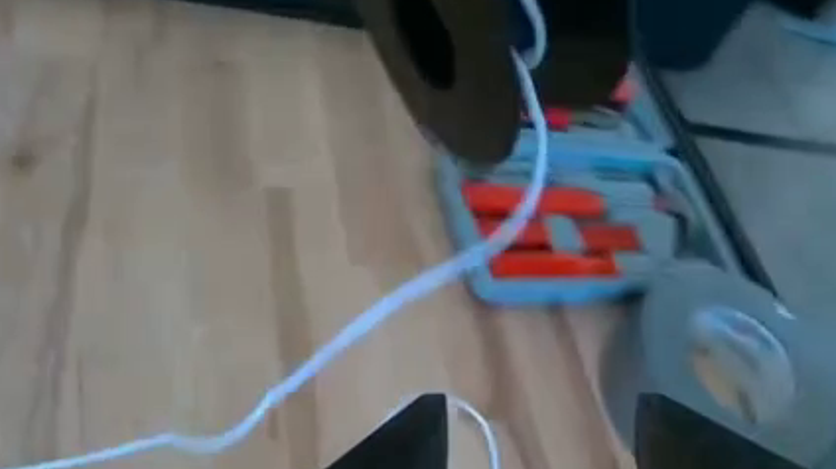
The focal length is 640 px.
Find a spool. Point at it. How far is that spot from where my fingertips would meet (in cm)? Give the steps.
Where the fingertips would meet: at (547, 422), depth ≈ 10.9 cm
Spool: at (706, 347), depth ≈ 40.0 cm
Ahead = object depth - fingertip depth = 40.0 - 10.9 = 29.1 cm
Right of the fingertips ≈ 12.9 cm
Down from the fingertips ≈ 0.2 cm
Distance = √(ahead² + right² + down²) = √(29.1² + 12.9² + 0.2²) = 31.8 cm
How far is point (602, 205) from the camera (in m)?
0.444
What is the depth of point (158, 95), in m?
0.383
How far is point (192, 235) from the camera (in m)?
0.341
